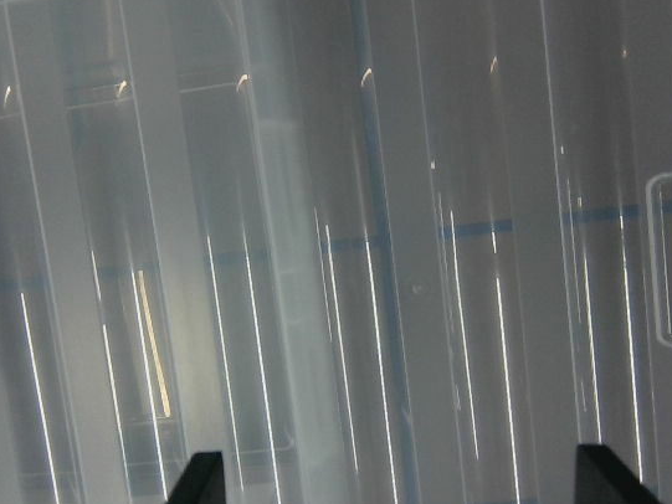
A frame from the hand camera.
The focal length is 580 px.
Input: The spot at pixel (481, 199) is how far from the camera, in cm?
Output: 46.5 cm.
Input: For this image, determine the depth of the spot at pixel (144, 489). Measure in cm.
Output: 50.7 cm.
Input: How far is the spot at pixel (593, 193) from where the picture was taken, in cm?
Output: 45.8 cm.
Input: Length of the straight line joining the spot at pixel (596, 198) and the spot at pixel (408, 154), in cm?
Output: 15.5 cm.
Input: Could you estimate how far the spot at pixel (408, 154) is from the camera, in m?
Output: 0.466 m.
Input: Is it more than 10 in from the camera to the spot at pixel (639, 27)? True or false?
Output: True.
